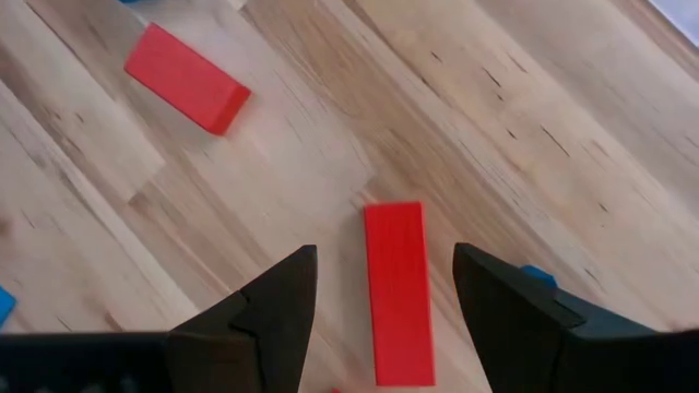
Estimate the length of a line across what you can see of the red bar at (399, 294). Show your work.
Actual size ≈ 2.9 cm
Opposite edges: (369, 297), (431, 292)
Size in the image = √((431 − 369)² + (297 − 292)²) = 62 px
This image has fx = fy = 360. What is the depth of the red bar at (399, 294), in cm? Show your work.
Depth = focal length × actual size / size in the image = 360 × 2.9 / 62 = 16.8 cm
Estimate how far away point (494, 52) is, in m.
0.18
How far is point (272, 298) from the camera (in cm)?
7.1
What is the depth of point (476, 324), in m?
0.09
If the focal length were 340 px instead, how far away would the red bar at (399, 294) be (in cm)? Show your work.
Depth = focal length × actual size / size in the image = 340 × 2.9 / 62 = 15.9 cm
